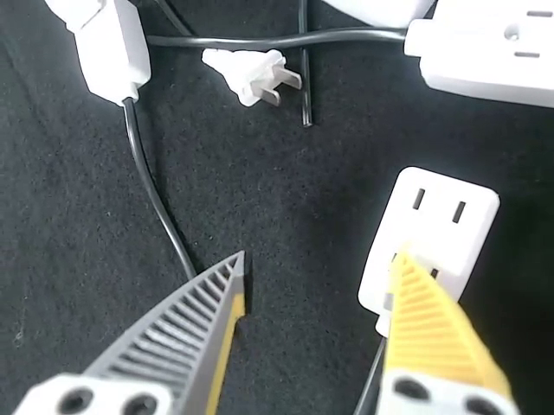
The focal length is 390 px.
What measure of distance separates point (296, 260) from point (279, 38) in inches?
2.87

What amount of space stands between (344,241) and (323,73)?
54mm

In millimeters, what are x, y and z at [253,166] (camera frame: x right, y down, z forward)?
(-8, -14, 134)

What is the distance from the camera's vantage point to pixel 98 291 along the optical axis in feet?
0.53

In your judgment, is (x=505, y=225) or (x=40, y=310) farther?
(x=40, y=310)

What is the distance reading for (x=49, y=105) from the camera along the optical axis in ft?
0.57

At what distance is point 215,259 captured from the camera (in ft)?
0.46

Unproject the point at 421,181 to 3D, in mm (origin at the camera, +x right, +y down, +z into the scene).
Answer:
(40, -7, 107)

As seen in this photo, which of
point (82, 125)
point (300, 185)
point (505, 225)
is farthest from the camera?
point (82, 125)

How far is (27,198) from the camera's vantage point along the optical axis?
0.18 meters

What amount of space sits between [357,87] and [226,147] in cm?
4.9

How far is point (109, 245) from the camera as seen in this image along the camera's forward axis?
15.8cm

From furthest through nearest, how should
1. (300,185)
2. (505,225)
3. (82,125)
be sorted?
(82,125), (300,185), (505,225)

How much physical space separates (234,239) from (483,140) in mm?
82

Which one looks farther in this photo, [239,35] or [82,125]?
[82,125]

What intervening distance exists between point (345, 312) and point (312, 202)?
1.40 inches

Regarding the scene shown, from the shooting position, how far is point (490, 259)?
10.7 centimetres

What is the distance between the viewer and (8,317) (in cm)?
18.1

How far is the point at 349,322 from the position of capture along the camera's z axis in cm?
12.0

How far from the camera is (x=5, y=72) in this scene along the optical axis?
187mm

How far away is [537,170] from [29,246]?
0.641 feet

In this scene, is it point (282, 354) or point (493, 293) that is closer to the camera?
point (493, 293)

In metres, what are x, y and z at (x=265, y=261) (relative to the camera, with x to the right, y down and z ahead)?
(-0.004, 0.018, 0.131)
